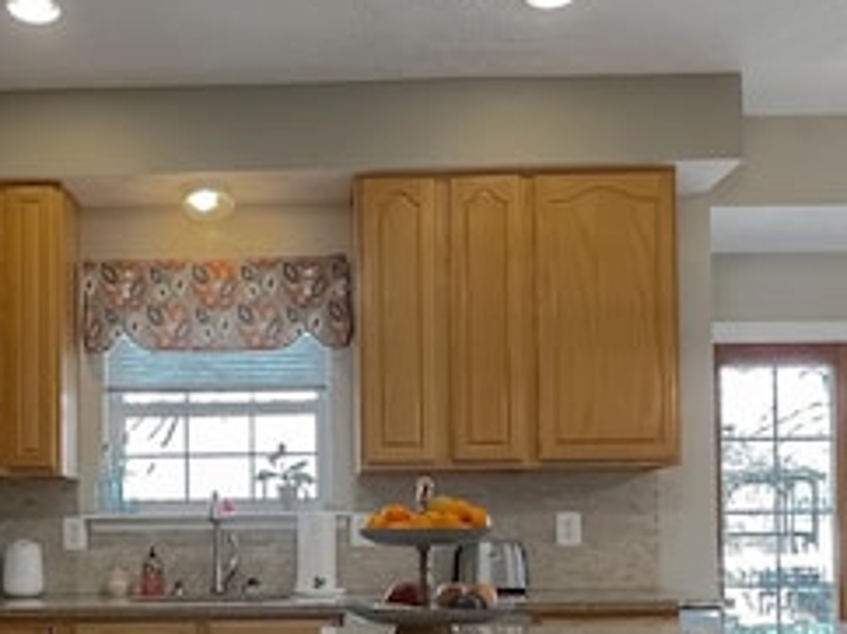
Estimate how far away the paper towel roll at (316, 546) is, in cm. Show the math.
Opposite edges: (317, 507), (316, 597)
True size ~ 32.1 cm
Apparent size = sqrt((317 - 316)**2 + (597 - 507)**2) = 90 px
Focal length ~ 1280 px
Depth = focal length * true size / apparent size = 1280 * 32.1 / 90 = 456.5 cm
